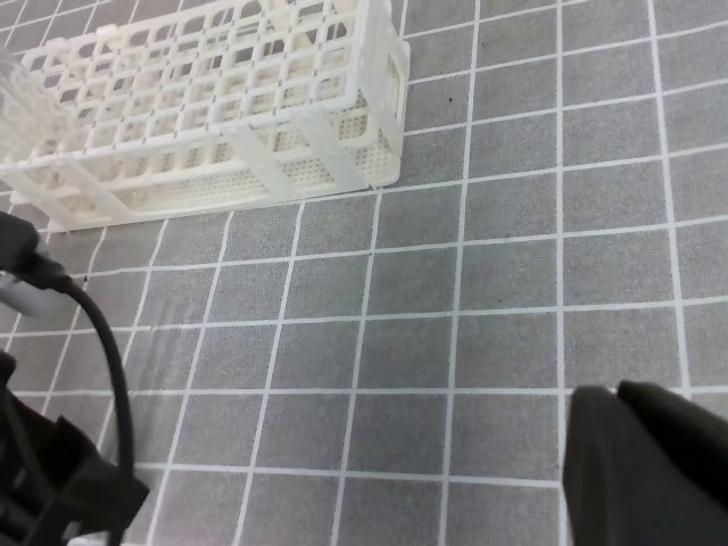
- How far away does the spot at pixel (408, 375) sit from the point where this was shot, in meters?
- roughly 0.321 m
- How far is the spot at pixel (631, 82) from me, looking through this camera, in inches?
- roughly 13.8 in
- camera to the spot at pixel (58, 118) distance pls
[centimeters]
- roughly 43.0 cm
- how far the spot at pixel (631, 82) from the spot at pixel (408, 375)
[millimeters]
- roughly 187 mm
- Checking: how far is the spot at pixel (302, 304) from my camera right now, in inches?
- roughly 14.3 in
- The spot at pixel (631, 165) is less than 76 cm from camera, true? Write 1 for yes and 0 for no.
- 1
